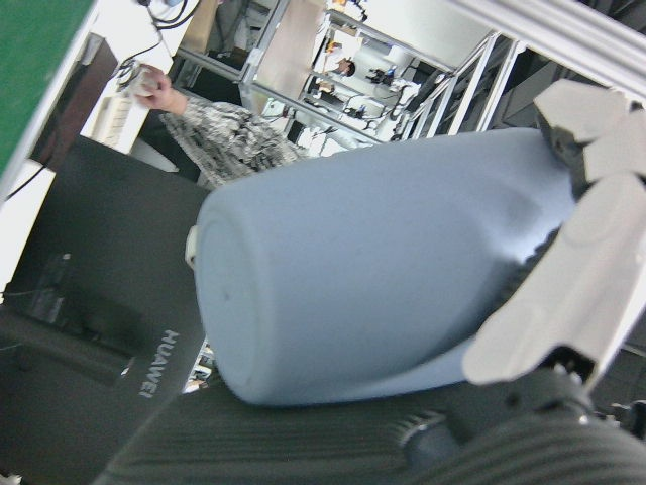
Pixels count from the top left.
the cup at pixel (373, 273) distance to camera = 14 cm
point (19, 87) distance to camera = 28 cm
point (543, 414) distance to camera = 9 cm
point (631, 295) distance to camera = 9 cm
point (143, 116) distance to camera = 121 cm
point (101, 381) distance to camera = 70 cm
